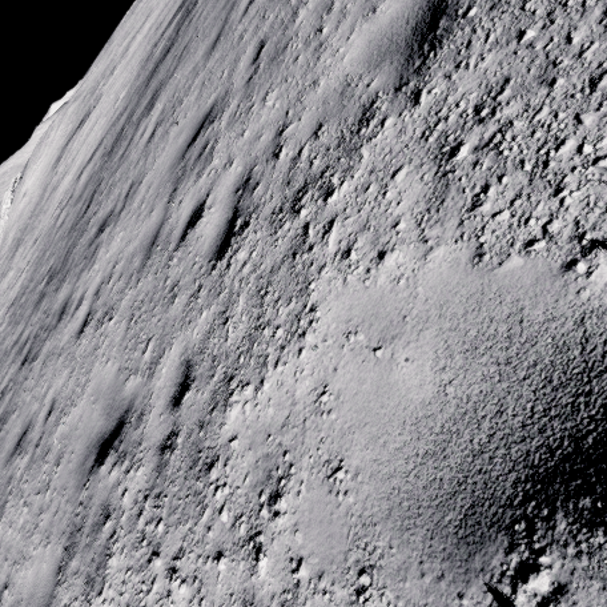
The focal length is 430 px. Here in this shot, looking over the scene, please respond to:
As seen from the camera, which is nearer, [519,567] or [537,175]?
[519,567]

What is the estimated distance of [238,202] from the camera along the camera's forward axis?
3.87 meters

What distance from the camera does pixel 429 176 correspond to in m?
2.20

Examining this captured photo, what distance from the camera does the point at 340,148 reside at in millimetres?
2909

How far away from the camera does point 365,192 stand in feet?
8.33

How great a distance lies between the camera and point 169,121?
24.7 feet

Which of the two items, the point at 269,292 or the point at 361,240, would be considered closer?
the point at 361,240

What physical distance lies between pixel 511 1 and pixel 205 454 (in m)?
3.18

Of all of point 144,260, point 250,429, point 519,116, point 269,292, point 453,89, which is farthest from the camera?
point 144,260

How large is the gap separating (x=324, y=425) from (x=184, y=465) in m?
1.35

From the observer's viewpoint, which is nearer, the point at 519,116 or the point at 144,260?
the point at 519,116

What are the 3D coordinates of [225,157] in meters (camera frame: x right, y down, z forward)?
(-0.87, -1.63, 4.57)

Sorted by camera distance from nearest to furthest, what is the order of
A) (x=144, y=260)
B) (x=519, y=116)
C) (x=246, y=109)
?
(x=519, y=116)
(x=246, y=109)
(x=144, y=260)

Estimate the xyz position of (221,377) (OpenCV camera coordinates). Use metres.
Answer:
(-0.59, 0.51, 3.05)

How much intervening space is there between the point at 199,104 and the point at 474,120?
5411mm

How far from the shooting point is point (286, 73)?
4.10 metres

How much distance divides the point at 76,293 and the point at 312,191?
22.1ft

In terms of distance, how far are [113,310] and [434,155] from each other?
4.91m

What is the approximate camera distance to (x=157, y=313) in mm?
4447

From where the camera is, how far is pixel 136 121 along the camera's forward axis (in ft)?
34.8

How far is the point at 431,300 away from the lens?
196 cm

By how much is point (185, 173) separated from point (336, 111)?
3.02 metres

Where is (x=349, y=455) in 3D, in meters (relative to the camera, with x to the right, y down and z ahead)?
(0.20, 0.69, 2.02)
